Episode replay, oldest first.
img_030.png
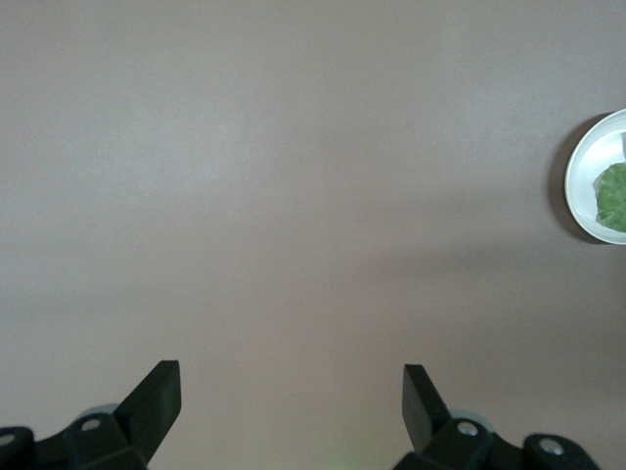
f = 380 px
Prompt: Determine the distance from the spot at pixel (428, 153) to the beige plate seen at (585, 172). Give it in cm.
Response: 23.8

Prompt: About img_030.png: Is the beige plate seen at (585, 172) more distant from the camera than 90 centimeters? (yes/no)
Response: No.

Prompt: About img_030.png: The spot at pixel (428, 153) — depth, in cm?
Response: 56.7

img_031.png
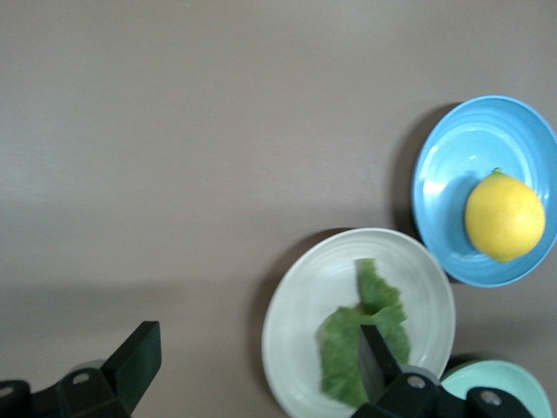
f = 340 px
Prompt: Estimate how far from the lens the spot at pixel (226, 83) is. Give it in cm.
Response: 29.6

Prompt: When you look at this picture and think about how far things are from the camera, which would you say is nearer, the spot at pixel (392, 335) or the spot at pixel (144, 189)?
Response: spot at pixel (144, 189)

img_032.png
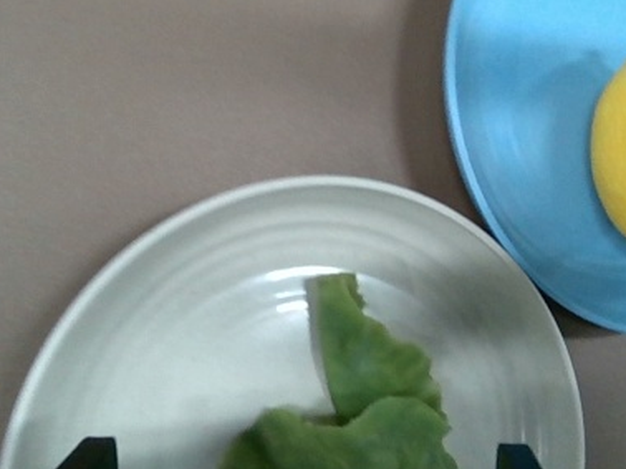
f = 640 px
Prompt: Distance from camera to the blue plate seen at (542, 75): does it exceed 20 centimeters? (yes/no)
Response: Yes.

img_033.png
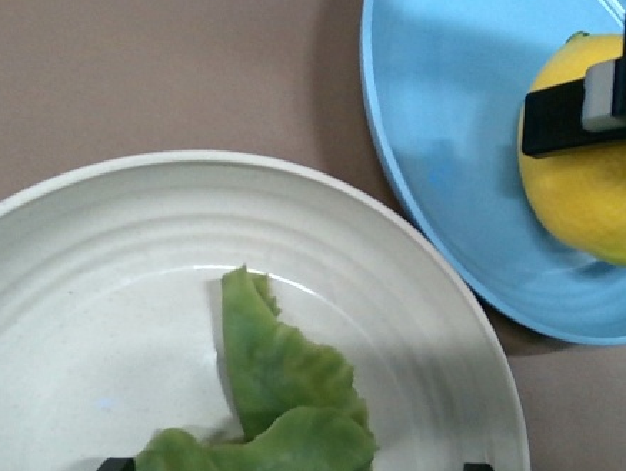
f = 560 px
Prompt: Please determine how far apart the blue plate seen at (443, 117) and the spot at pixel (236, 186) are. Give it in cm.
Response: 9.5

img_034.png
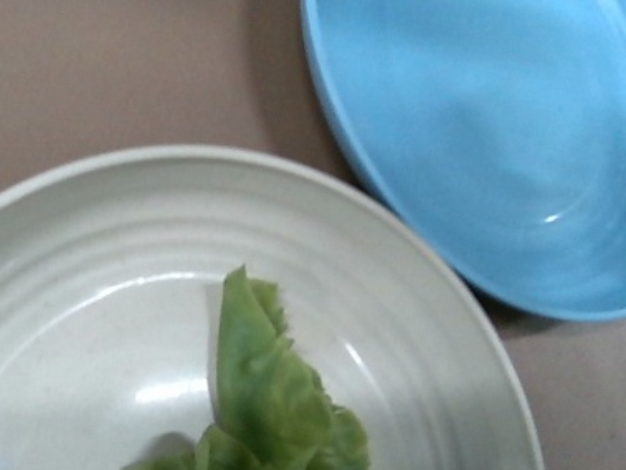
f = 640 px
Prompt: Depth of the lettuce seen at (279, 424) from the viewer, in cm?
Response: 16.5

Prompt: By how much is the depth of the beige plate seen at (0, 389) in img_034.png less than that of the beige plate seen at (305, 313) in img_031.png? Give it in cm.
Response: 17.3

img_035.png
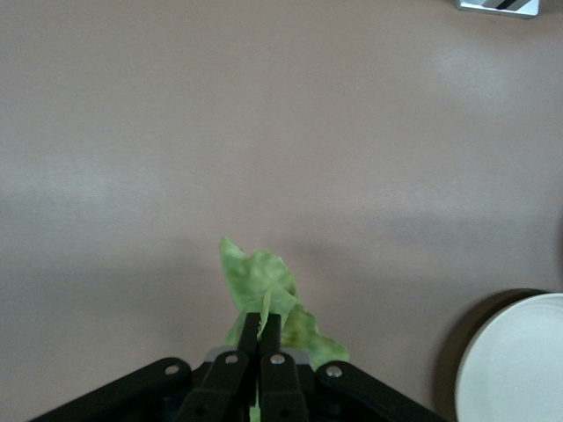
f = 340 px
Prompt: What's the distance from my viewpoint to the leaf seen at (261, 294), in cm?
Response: 17.2

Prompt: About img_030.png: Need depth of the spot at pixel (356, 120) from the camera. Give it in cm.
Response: 55.9

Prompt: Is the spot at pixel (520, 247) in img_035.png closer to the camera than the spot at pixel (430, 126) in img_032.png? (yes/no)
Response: No.

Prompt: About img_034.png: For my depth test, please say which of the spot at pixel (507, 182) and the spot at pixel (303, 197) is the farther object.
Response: spot at pixel (507, 182)

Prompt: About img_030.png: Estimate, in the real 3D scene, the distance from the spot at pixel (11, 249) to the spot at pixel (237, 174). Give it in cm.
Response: 38.4

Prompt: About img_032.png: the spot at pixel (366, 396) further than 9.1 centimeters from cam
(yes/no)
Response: Yes.

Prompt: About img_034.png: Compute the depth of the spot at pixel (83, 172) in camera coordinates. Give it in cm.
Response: 15.0

